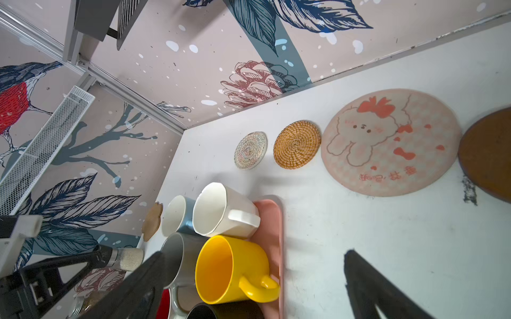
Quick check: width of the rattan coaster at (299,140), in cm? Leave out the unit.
10.7
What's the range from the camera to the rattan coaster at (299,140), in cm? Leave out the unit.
38.1
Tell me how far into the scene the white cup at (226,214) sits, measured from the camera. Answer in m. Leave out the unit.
0.272
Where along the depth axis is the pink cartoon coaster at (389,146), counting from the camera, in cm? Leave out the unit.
27.2
